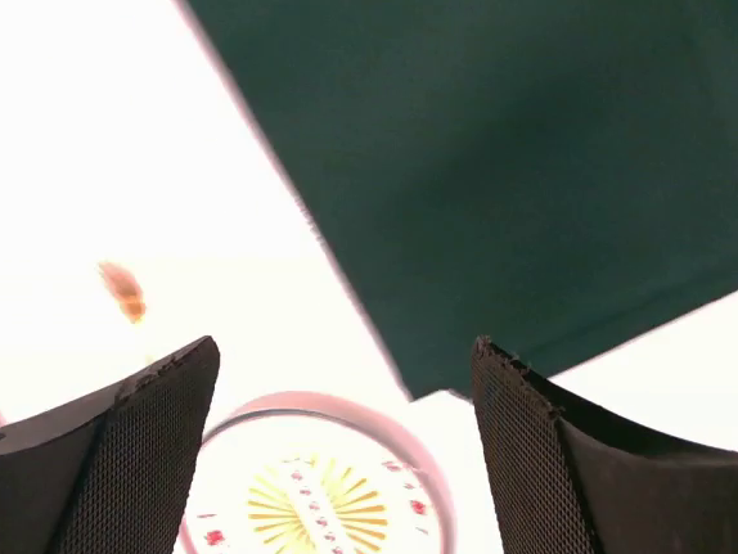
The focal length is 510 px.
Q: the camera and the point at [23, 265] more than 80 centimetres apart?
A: nope
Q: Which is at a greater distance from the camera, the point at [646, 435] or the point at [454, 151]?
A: the point at [454, 151]
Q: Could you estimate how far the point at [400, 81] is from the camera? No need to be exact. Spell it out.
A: twenty-seven centimetres
